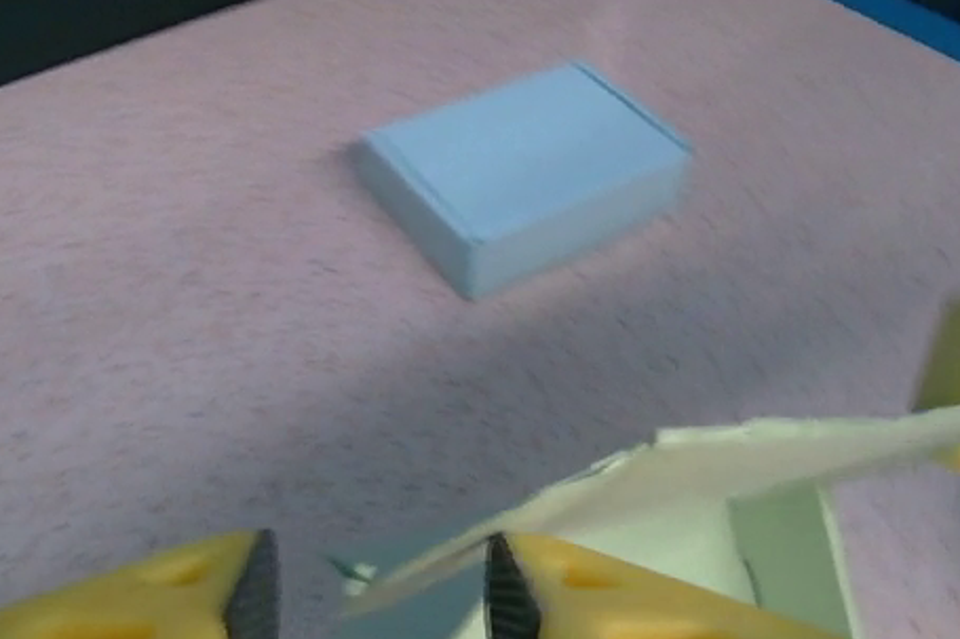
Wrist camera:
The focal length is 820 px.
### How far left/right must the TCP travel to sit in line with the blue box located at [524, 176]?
right 73 mm

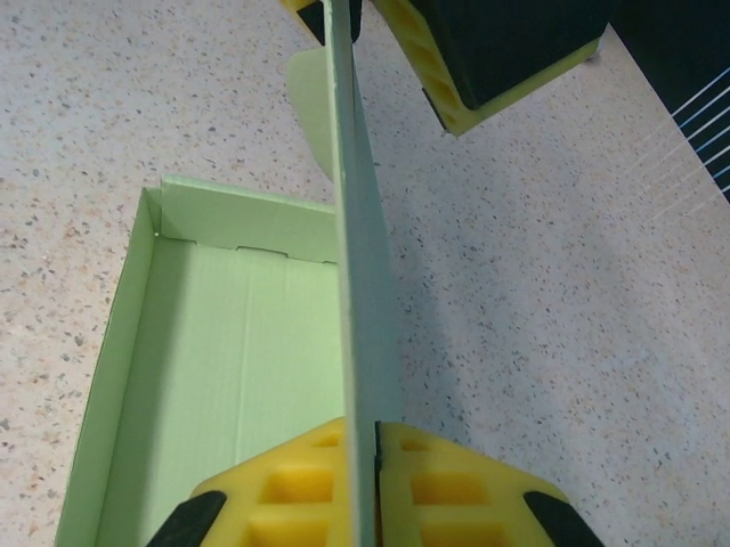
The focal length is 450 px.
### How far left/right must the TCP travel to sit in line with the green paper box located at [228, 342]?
left 65 mm

